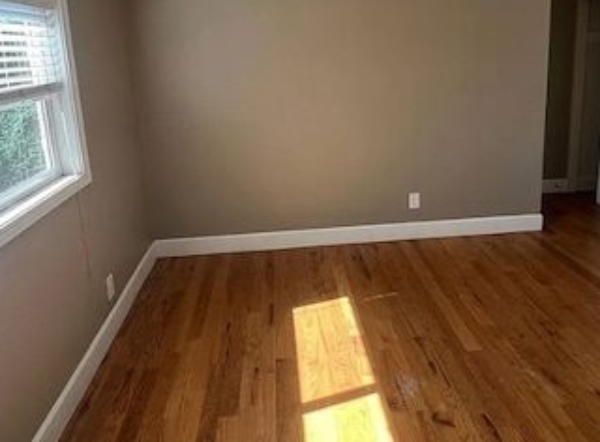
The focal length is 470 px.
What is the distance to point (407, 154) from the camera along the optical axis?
352 centimetres

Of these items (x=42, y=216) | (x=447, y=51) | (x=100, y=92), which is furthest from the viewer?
(x=447, y=51)

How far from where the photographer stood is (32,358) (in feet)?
6.52

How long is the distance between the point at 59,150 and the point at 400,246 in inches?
94.9

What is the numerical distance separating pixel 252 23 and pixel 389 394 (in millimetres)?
2490

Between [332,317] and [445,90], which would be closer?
[332,317]

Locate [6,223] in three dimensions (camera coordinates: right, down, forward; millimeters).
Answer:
(-1035, -13, 1761)

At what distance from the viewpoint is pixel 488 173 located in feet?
11.8

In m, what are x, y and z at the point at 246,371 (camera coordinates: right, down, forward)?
(-0.24, 0.70, 2.44)

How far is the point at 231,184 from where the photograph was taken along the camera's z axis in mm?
3599

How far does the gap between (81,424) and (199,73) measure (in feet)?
7.25

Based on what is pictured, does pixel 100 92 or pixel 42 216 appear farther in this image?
pixel 100 92

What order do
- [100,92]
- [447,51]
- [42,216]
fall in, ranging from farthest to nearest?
[447,51] > [100,92] > [42,216]

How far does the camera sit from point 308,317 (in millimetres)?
2836

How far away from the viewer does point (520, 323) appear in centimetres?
261

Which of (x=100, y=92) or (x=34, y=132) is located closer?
(x=34, y=132)

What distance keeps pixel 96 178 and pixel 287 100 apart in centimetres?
141

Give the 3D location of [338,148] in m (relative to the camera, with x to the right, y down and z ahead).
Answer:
(0.31, -0.58, 3.50)

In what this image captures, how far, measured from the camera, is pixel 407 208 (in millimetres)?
3686

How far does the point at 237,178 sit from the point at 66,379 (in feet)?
5.74

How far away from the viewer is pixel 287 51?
3236 mm

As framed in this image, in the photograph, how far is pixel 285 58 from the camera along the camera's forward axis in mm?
3253

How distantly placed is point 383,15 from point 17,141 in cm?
240
